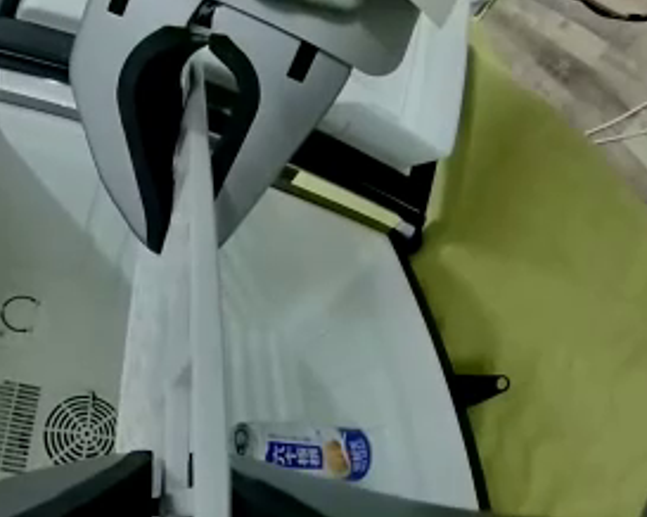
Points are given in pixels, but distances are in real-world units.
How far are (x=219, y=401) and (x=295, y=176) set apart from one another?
29.4 cm

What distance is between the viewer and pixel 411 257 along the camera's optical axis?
1.488 feet

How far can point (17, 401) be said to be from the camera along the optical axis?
23.0 centimetres

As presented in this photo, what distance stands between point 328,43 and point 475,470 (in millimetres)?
319

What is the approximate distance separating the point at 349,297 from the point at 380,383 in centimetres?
10.4

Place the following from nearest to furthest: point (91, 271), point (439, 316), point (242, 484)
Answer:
point (242, 484)
point (91, 271)
point (439, 316)

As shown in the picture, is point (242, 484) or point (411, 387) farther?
point (411, 387)

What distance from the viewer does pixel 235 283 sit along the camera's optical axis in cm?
41.2

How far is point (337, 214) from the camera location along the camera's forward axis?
382mm

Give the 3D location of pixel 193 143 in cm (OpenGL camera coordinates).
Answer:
(-4.5, 4.3, -12.2)

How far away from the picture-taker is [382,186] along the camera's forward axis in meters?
0.384

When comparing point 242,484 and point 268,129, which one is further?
point 268,129

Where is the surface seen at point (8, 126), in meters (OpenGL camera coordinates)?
(-0.227, 0.110, -0.191)

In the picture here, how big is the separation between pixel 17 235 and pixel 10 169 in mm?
83

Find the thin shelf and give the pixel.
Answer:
[186, 383]

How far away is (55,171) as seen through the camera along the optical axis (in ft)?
0.766

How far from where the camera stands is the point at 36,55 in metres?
0.173

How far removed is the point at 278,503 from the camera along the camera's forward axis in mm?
67
